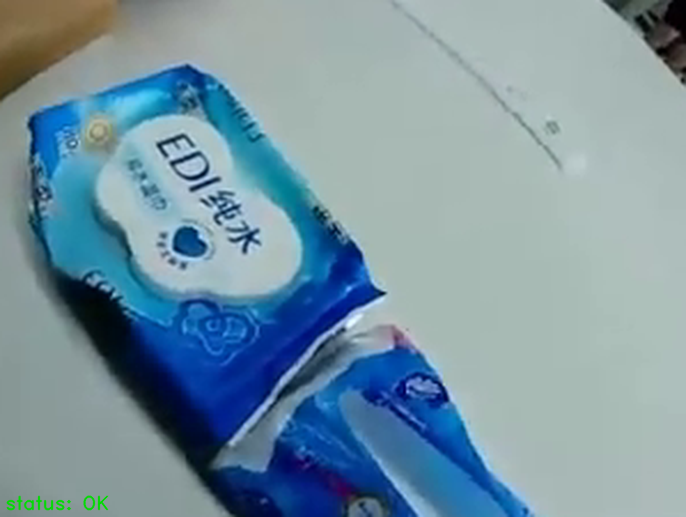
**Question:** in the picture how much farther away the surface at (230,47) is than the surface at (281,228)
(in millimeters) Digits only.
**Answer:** 105

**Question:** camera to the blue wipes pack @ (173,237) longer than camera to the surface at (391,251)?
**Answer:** no

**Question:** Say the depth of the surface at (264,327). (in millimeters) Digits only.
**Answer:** 190

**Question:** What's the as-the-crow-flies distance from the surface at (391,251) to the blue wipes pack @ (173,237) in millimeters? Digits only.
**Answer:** 128

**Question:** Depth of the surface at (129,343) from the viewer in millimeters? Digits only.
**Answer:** 180

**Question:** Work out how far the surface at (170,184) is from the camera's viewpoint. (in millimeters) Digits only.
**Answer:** 208

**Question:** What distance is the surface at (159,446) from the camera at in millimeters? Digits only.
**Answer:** 187

